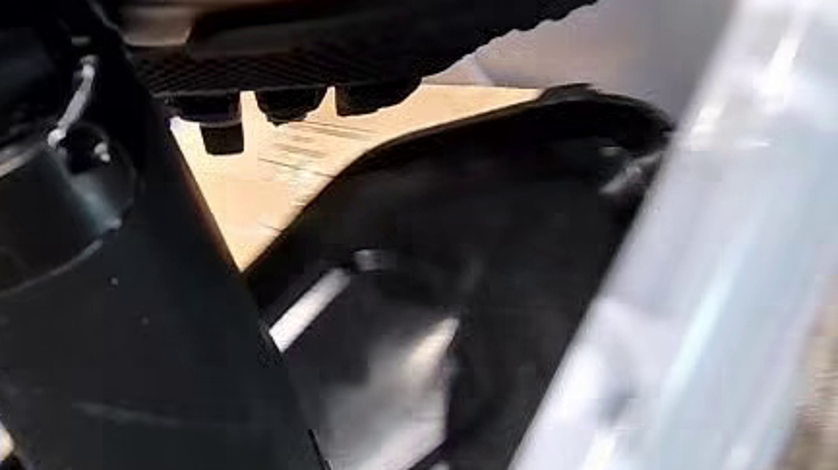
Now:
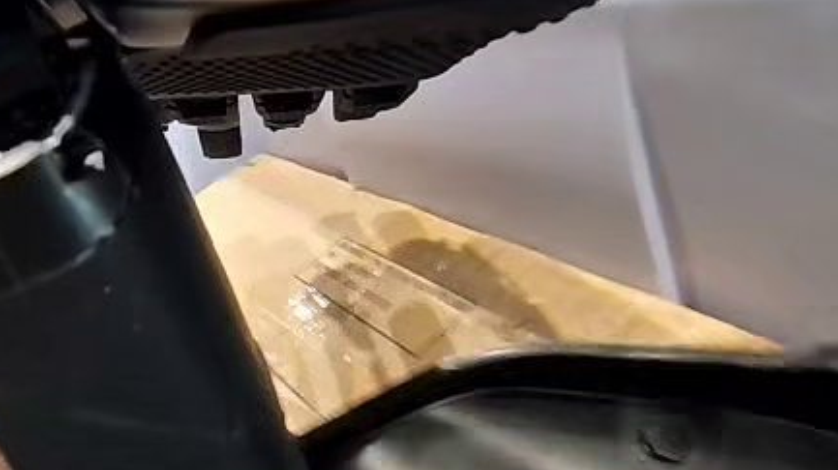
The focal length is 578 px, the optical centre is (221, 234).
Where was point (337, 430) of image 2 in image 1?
[295, 229]
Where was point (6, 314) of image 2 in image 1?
on the gripper
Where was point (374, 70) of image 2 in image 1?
on the gripper
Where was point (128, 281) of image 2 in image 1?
on the gripper
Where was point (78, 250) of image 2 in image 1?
on the gripper
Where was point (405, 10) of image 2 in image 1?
on the gripper
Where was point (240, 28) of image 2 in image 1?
on the gripper
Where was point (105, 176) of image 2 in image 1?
on the gripper
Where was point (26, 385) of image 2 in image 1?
on the gripper
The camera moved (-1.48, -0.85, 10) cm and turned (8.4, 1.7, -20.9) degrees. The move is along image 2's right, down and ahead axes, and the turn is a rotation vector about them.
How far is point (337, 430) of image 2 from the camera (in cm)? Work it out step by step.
Match in image 1: (295, 229)
Lens distortion: small
Corrected for the turn = (295, 229) rotated by (-8.4, -1.7, 20.9) degrees = (260, 336)
Disparity in y = 336 - 430 = -94 px
Pixels from centre = 336 - 234 = 102 px
Depth = (focal length * move down - pixels from centre * move ahead) / disparity = (578 * (-0.85) - 102 * 10) / (-94) = (-491.3 - 1020) / (-94) = -1511.3 / (-94) = 16.1 cm
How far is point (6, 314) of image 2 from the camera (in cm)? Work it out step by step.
Match in image 1: it moves with the camera, so can't triangulate
Depth ~ 6.1 cm
